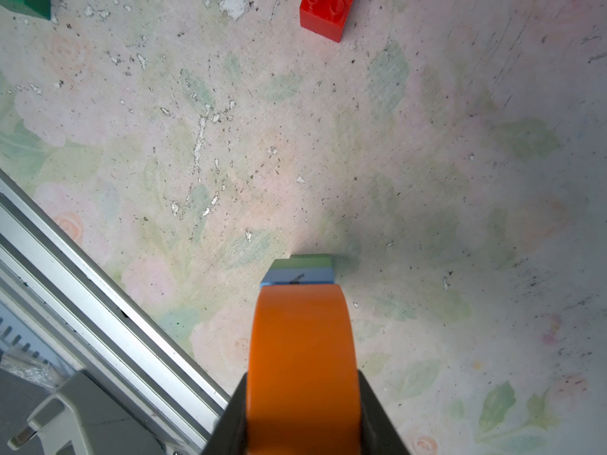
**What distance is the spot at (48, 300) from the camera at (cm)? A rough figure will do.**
23 cm from the camera.

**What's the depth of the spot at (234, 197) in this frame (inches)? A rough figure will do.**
About 9 in.

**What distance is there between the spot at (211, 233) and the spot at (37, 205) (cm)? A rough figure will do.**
About 16 cm.

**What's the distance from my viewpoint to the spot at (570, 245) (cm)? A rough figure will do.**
About 22 cm from the camera.

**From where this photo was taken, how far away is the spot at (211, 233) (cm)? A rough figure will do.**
I'd say 22 cm.

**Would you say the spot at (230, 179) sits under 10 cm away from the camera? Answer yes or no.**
no

